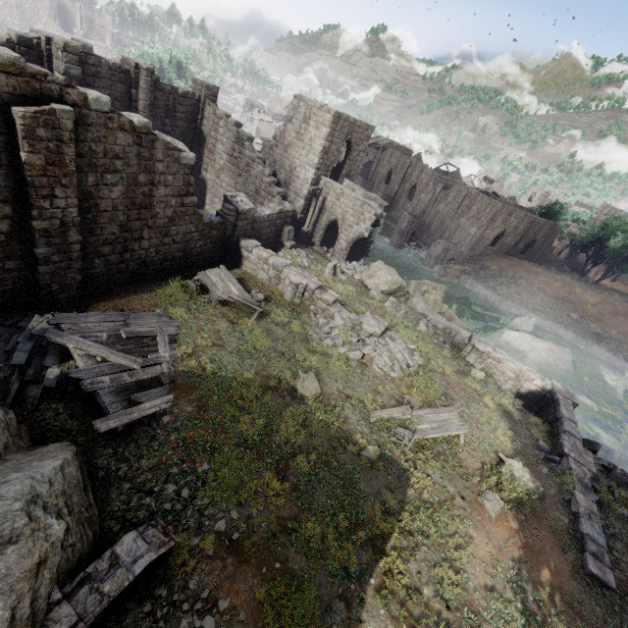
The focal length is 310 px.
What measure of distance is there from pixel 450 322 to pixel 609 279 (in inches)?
2022

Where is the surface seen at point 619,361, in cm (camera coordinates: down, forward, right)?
(485, 3197, 3112)

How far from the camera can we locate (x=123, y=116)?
1045 cm

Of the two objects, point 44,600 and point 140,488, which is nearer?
point 44,600

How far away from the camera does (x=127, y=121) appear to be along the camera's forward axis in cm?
1063

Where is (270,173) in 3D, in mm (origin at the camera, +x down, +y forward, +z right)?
(-9810, 21875, -3042)

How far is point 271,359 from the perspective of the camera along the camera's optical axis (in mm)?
12828

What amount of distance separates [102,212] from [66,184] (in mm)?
1813

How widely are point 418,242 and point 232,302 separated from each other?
137 feet

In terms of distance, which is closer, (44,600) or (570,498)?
(44,600)

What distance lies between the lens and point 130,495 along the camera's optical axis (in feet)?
24.4

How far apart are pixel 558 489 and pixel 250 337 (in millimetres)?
13127

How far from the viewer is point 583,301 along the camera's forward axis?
3881 cm

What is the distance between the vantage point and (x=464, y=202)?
145 ft

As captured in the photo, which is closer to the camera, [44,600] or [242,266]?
[44,600]

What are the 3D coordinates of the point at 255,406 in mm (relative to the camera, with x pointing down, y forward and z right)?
(3038, 10289, -1913)

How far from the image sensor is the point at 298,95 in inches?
939

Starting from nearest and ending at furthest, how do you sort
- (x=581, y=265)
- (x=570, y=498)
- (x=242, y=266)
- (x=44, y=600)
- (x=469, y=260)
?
(x=44, y=600), (x=570, y=498), (x=242, y=266), (x=469, y=260), (x=581, y=265)

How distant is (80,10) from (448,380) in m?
97.9

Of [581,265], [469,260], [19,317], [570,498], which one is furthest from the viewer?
[581,265]

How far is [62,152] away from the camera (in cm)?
931

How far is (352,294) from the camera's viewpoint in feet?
65.3

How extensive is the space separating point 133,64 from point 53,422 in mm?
19698
